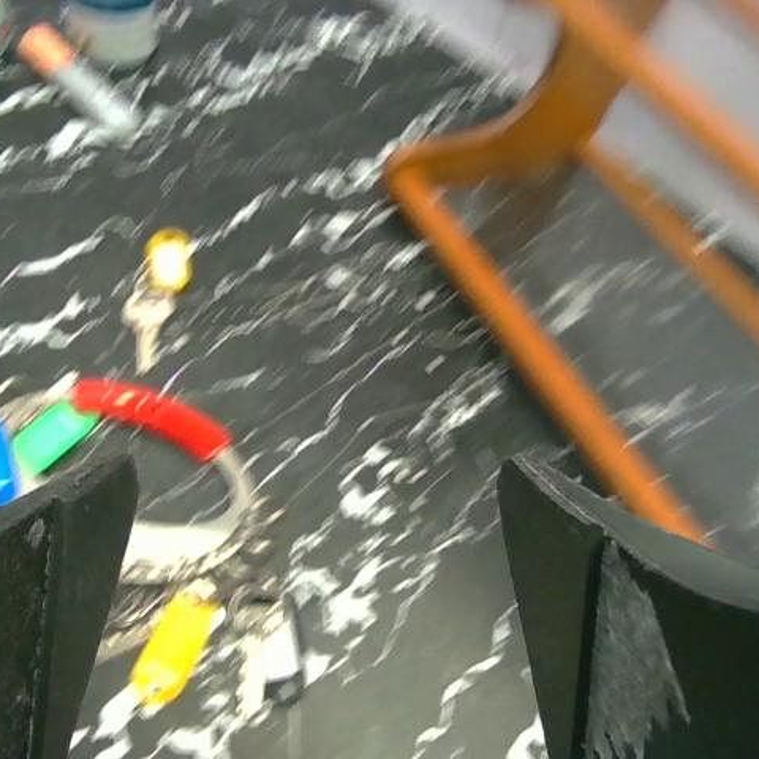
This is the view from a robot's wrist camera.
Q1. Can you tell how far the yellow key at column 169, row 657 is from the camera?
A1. The distance between the lens and the yellow key at column 169, row 657 is 28.5 centimeters.

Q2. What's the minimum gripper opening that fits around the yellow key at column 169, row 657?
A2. The yellow key at column 169, row 657 is roughly 2.1 centimeters across.

